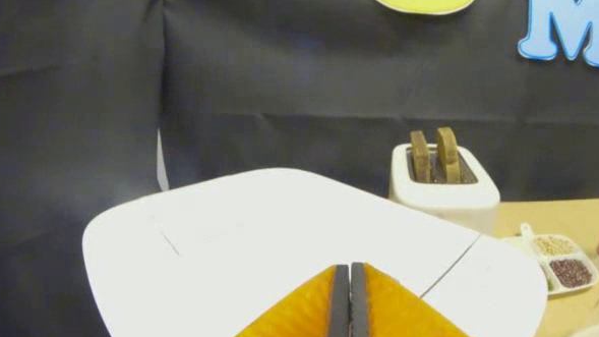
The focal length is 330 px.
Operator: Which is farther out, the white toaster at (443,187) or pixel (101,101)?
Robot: Pixel (101,101) is the more distant one.
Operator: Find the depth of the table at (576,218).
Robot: Depth: 48.3 cm.
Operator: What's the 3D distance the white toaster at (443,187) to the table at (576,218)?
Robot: Looks like 39.6 cm.
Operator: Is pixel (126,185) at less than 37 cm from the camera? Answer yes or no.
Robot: No.
